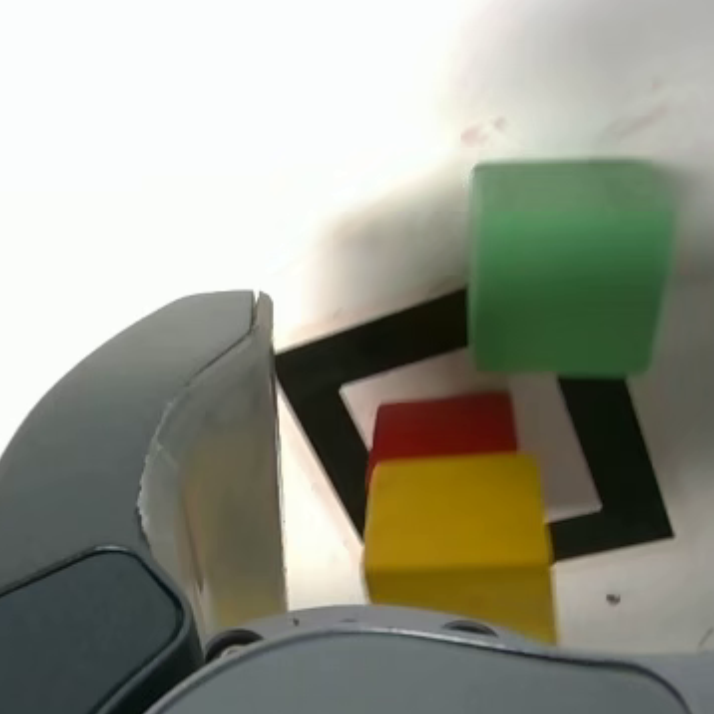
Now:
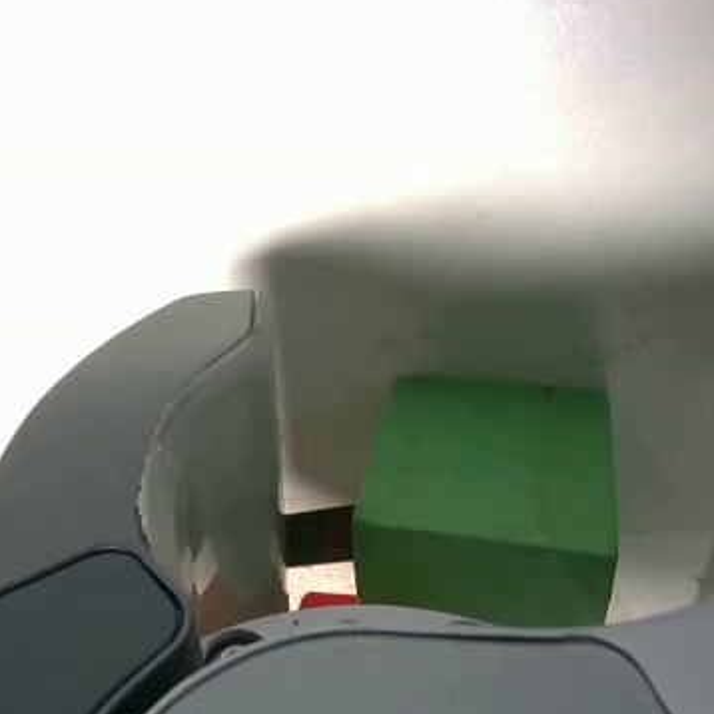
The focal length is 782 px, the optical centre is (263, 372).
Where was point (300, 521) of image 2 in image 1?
[380, 325]
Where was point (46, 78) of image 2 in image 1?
out of view
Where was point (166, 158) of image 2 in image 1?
out of view
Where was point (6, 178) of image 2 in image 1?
[167, 12]
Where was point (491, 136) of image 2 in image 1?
out of view
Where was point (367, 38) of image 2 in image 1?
out of view
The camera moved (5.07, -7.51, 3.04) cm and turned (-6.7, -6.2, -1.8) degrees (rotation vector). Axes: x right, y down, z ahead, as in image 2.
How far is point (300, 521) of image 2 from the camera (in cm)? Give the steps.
Match in image 1: (380, 325)
Lens distortion: small
With the camera's turn undone = (380, 325) rotated by (6.7, 6.2, 1.8) degrees = (474, 235)
Shift in y = 235 - 521 = -286 px
Pixels from centre = 235 - 372 = -137 px
Depth = (focal length * move down - pixels from centre * move ahead) / shift = (782 * (-7.51) - (-137) * 3.04) / (-286) = (-5872.82 - (-416.48)) / (-286) = -5456.34 / (-286) = 19.1 cm
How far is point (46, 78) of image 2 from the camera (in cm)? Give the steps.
Match in image 1: out of view, so can't triangulate
Depth: about 13.9 cm
